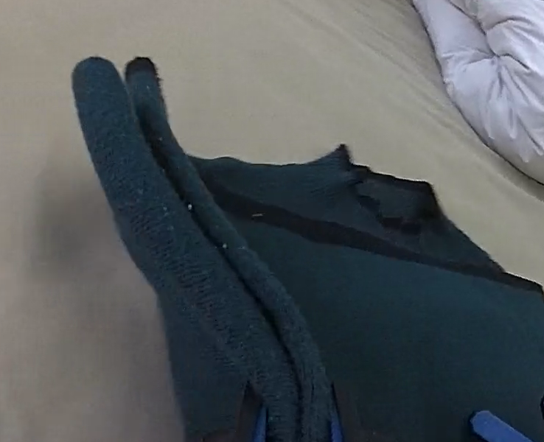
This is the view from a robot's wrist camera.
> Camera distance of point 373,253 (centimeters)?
28.9
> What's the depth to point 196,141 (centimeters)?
26.7
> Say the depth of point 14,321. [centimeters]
16.0
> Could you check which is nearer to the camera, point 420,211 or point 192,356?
point 192,356
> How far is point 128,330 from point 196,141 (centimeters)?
12.6
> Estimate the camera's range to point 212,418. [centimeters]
17.7
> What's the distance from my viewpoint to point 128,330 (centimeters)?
18.7
